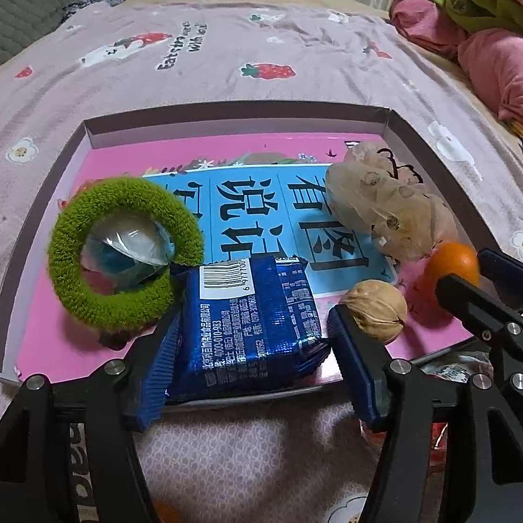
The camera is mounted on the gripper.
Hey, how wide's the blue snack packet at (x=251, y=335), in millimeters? 53 millimeters
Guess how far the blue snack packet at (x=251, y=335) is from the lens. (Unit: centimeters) 9.9 centimeters
